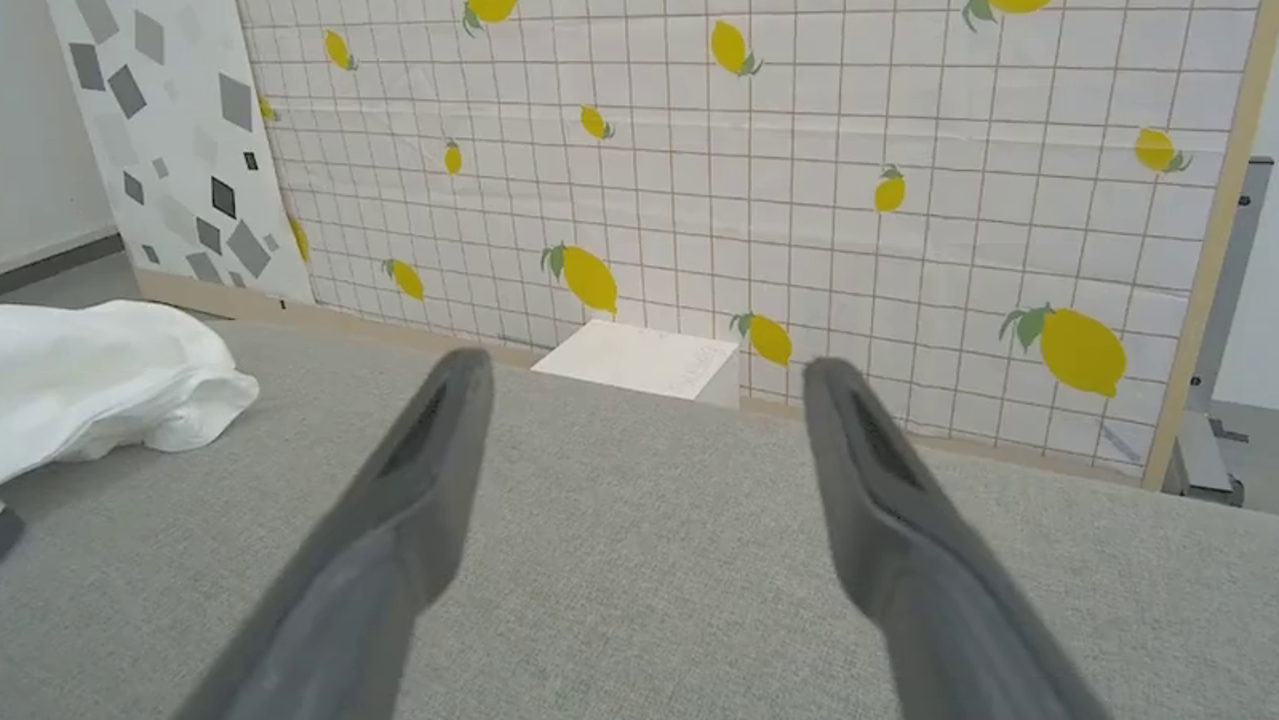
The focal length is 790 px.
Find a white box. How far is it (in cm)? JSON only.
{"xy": [622, 356], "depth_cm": 101.4}
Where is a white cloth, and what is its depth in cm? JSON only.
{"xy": [11, 388], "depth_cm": 39.6}
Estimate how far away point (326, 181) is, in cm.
127.0
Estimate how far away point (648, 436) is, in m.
0.43
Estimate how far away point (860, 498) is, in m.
0.08
